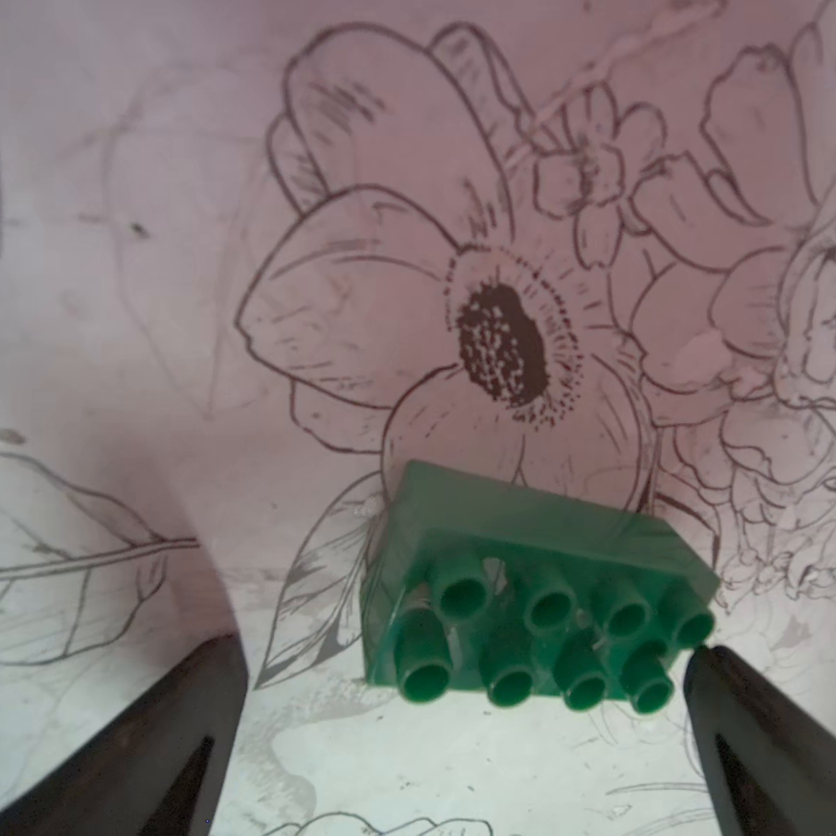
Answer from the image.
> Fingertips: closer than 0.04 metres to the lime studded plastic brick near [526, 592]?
yep
